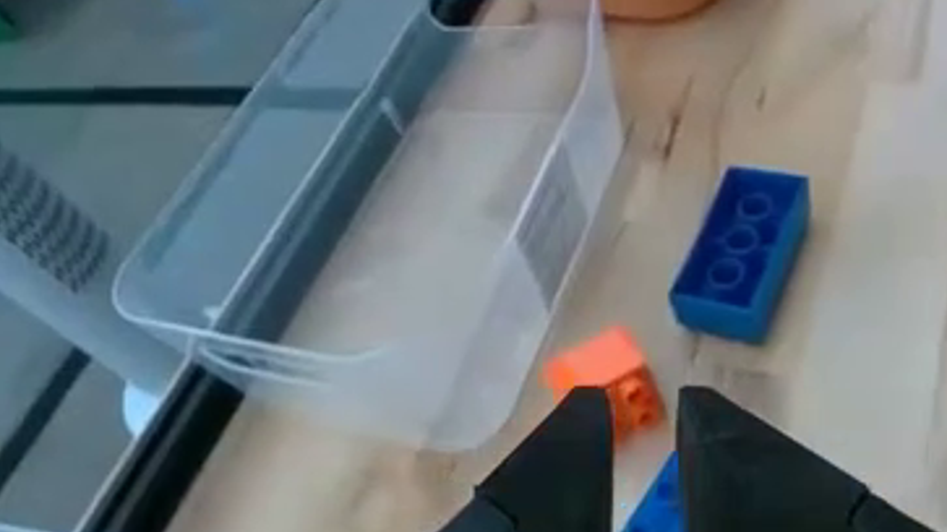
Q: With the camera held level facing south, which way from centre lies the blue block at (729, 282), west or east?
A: West.
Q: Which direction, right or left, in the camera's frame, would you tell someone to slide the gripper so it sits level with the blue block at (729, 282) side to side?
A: Right.
